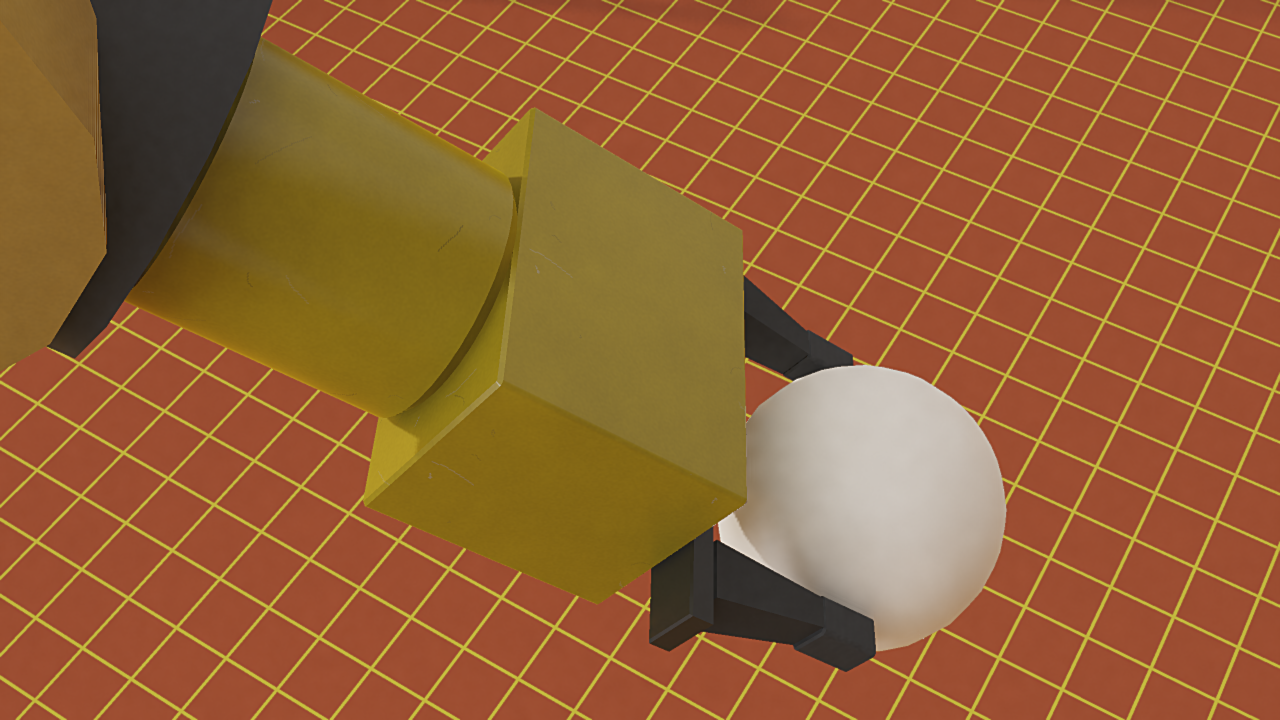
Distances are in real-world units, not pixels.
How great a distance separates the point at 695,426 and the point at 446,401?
0.158 ft

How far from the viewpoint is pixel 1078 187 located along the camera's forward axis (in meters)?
0.702

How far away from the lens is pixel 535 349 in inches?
10.71

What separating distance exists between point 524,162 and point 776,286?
0.378 metres

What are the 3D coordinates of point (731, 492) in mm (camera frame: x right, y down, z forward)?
(17, 25, 286)

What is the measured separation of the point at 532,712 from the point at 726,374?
278 mm

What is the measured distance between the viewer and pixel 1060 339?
64.6cm

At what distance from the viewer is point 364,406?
28.9 centimetres

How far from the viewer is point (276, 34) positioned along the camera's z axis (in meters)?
0.780

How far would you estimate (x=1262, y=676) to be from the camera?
54.8 centimetres

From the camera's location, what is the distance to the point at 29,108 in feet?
0.682

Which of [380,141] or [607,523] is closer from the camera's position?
[380,141]

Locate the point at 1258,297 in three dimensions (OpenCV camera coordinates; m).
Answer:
(0.272, -0.027, 0.659)

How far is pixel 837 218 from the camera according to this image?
692 millimetres

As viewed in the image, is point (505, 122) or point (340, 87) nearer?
point (340, 87)

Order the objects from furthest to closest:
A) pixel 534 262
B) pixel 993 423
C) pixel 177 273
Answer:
pixel 993 423
pixel 534 262
pixel 177 273

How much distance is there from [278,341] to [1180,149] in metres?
0.558
